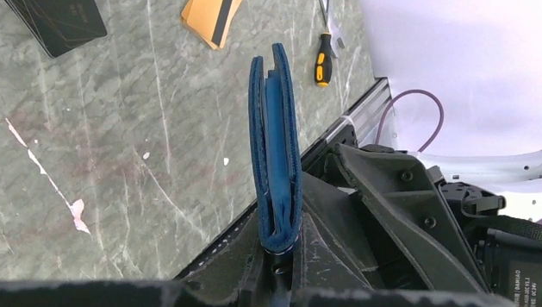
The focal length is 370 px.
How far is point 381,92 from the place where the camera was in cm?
77.9

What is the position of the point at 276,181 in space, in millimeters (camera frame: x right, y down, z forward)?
(2, 8, 106)

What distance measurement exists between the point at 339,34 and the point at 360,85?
0.116 meters

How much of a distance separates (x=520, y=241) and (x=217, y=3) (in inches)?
15.22

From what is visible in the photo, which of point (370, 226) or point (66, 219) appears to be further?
point (66, 219)

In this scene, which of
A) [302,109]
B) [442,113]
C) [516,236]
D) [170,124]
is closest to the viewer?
[516,236]

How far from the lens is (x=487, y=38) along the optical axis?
2.078 feet

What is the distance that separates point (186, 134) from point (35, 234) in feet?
0.560

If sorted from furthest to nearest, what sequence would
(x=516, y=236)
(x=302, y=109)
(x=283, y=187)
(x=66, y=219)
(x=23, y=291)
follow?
(x=302, y=109)
(x=66, y=219)
(x=516, y=236)
(x=283, y=187)
(x=23, y=291)

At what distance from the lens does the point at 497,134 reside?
70.6 centimetres

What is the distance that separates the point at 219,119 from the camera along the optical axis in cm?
45.8

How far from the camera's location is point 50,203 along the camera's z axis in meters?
0.324

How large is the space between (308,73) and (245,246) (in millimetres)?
514

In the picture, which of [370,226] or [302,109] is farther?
[302,109]

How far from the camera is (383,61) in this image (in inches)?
30.80

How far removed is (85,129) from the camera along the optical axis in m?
0.343

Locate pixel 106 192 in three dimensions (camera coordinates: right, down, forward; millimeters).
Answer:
(-153, 37, 358)

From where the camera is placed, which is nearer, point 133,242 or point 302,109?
point 133,242

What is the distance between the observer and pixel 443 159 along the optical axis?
1.665 ft

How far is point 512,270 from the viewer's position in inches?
9.40

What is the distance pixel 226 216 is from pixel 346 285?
16.00 inches

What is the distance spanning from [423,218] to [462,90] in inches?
23.81

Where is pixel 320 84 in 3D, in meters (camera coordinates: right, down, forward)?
(0.080, -0.109, 0.597)
